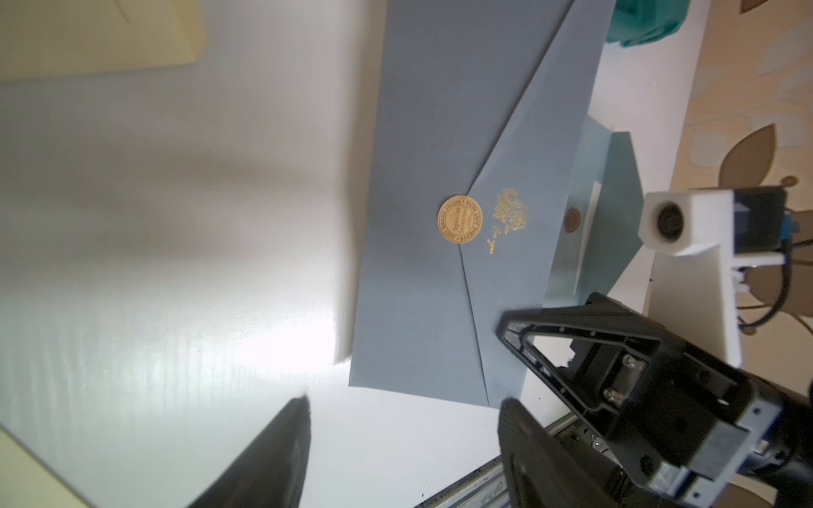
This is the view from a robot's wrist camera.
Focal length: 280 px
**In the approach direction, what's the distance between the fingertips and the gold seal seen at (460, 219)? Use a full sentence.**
The remaining forward travel before the fingers are even with the gold seal seen at (460, 219) is 9.2 cm.

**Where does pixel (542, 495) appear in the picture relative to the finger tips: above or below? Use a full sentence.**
Pixel (542, 495) appears below the finger tips in the picture.

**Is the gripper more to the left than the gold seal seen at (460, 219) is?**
Yes

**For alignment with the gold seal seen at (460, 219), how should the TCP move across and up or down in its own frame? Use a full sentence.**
The in-plane displacement from the gripper axis to the gold seal seen at (460, 219) amounts to 3.1 cm to the right and 3.0 cm up.

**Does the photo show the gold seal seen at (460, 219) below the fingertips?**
No.

